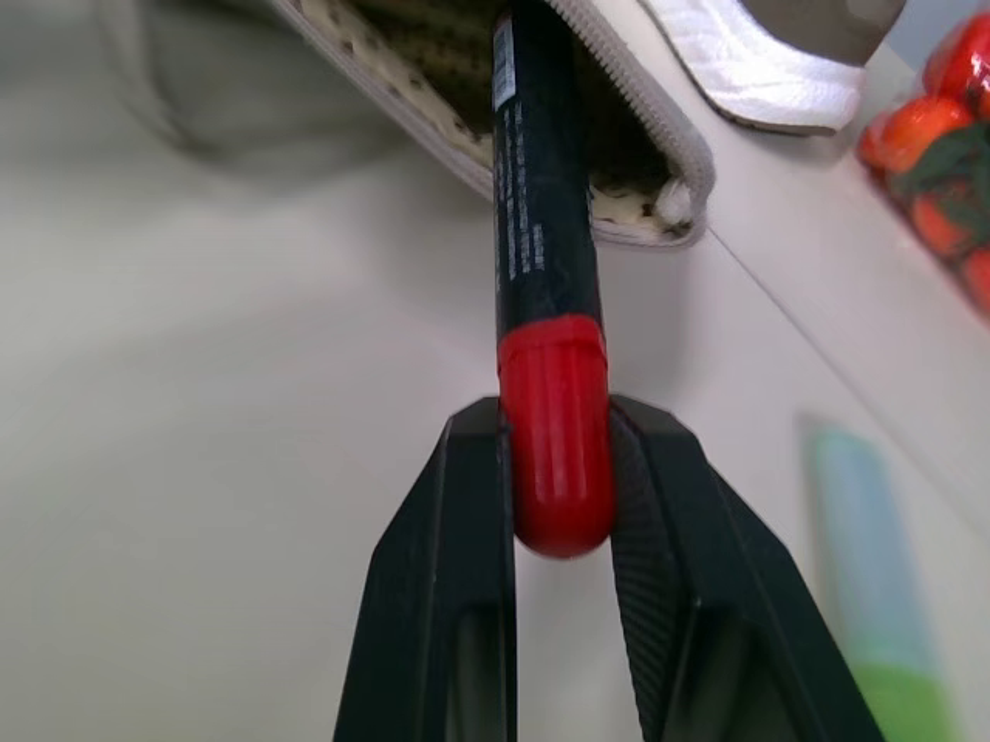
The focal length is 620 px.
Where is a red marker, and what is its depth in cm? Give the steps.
Position in the image: (551, 340)
Edge pixels: (498, 281), (595, 275)
Size in the image = sqrt((595 - 498)^2 + (281 - 275)^2) = 97 px
Actual size ≈ 1.6 cm
Depth = focal length * actual size / size in the image = 620 * 1.6 / 97 = 10.2 cm
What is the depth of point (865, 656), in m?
0.166
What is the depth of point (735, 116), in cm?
31.7
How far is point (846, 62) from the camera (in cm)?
30.5
